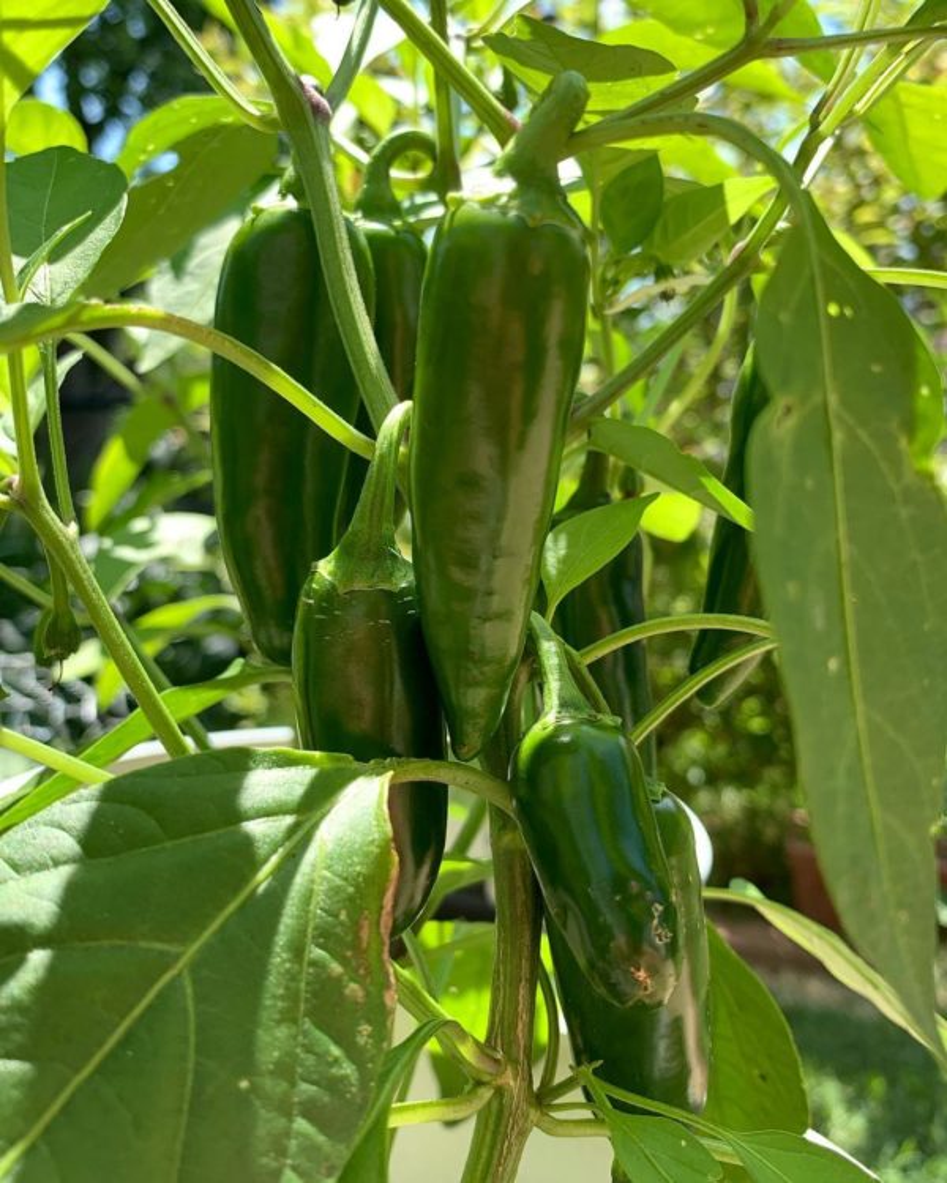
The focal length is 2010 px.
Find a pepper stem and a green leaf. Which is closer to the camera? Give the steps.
Pepper stem: pixel (373, 516), depth: about 31.8 cm
Green leaf: pixel (750, 1051), depth: about 40.8 cm
Comparison: 31.8 < 40.8
Answer: pepper stem
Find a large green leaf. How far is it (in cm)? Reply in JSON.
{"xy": [856, 592], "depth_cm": 25.5}
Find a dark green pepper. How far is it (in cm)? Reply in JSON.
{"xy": [496, 412], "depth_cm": 29.6}
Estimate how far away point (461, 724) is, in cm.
31.5
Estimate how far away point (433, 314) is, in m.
0.295
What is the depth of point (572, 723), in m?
0.311
